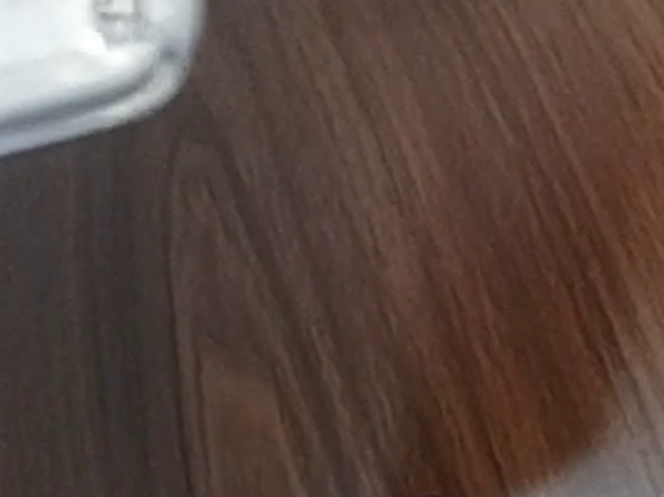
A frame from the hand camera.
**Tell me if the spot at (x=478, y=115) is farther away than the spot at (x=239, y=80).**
No.

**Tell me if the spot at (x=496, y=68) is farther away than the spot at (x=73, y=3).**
Yes.

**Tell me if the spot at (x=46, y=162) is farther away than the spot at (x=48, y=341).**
Yes.

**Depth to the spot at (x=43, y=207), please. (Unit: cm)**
27.9

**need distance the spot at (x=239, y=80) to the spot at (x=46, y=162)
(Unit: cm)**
8.1

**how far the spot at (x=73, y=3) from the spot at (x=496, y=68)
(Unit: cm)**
16.8

